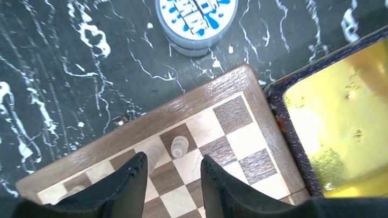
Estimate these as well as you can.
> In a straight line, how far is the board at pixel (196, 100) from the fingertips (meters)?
0.099
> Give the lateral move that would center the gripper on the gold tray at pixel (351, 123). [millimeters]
right by 189
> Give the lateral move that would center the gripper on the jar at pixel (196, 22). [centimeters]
right by 1.7
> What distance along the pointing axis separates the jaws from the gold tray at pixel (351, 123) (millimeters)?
81
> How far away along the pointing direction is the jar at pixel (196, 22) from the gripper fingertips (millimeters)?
97
